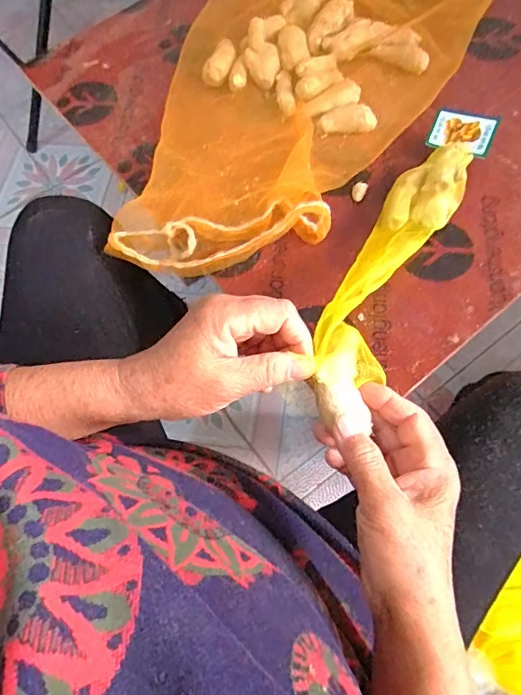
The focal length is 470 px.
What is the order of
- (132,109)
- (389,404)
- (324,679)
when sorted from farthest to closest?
1. (132,109)
2. (389,404)
3. (324,679)

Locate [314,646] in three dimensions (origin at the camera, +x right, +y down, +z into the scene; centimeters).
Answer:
(2.3, 12.9, 20.4)

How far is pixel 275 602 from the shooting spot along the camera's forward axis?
214mm

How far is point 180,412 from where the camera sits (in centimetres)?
28.9

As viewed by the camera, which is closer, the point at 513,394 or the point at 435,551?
the point at 435,551

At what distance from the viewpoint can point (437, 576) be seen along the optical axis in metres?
0.257

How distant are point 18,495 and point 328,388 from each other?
0.189m

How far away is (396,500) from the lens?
0.264m

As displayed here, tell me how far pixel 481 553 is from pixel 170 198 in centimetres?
41.9

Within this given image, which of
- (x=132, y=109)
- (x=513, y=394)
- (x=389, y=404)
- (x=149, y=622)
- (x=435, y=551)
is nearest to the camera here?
(x=149, y=622)

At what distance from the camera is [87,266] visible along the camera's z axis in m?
0.493

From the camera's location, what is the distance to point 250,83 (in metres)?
0.543

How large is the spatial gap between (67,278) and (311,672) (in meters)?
0.430

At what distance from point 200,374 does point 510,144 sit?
443 mm

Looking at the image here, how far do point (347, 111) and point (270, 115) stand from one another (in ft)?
0.274

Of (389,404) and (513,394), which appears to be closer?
(389,404)

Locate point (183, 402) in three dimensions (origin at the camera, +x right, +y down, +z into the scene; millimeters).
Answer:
(-46, 33, 284)

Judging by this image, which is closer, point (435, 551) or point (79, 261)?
point (435, 551)

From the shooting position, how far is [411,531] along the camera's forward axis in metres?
0.259

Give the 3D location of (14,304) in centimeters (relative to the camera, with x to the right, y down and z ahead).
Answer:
(-25.7, -4.5, 49.4)

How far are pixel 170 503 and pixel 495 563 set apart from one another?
28.2 centimetres

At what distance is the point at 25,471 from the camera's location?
187mm

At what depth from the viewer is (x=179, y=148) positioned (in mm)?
508
